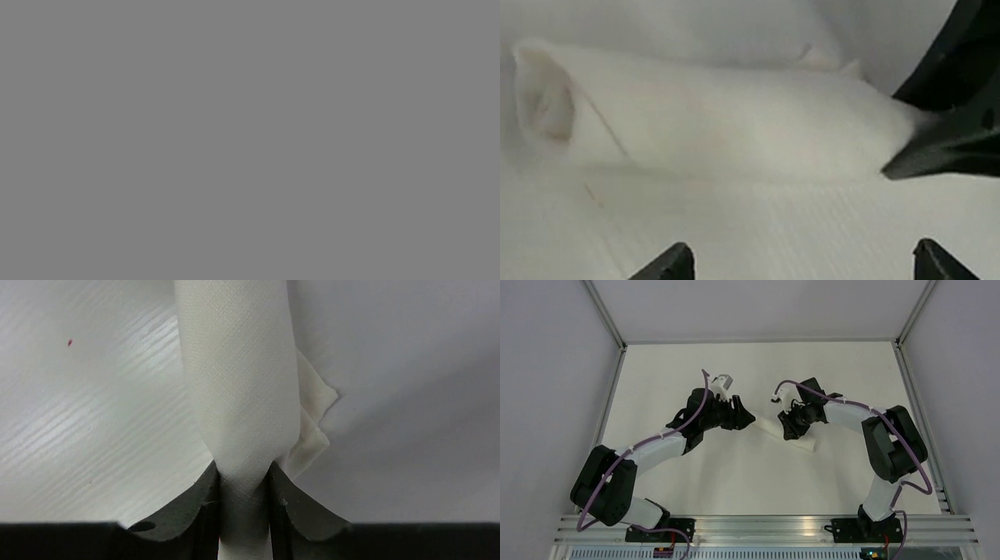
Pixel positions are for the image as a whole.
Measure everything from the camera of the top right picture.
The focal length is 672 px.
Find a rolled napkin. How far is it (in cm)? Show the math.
Pixel: (702, 119)
Edge pixels: (517, 100), (914, 135)
Size in the image = sqrt((914 - 517)^2 + (135 - 100)^2) = 399 px
Actual size ≈ 15.6 cm
Distance = focal length * actual size / size in the image = 672 * 15.6 / 399 = 26.3 cm
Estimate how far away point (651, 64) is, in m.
0.248
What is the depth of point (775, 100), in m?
0.259
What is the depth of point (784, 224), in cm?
28.6
